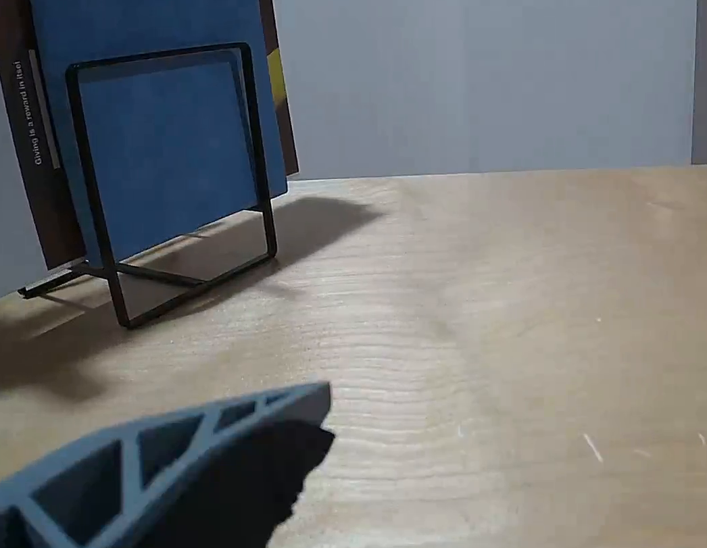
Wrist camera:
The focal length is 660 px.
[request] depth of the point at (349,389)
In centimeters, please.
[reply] 30.1cm.
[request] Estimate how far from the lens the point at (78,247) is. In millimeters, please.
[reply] 387mm.
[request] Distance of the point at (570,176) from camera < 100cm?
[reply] Yes.
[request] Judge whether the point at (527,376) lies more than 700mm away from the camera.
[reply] No.
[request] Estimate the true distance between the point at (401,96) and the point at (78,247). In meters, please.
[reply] 1.289m.
